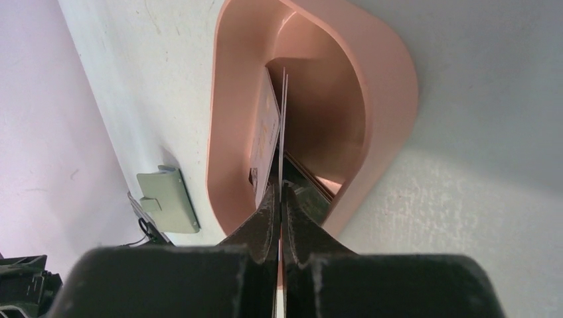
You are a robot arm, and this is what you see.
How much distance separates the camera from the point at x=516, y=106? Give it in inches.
3.9 in
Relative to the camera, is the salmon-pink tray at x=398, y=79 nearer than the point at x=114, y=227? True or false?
true
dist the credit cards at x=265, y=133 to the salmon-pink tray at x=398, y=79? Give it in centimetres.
10.8 cm
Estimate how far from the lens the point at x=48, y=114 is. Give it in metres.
0.762 m
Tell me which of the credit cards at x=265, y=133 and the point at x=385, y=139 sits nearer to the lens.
the point at x=385, y=139
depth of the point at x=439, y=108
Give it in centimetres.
11.8 cm
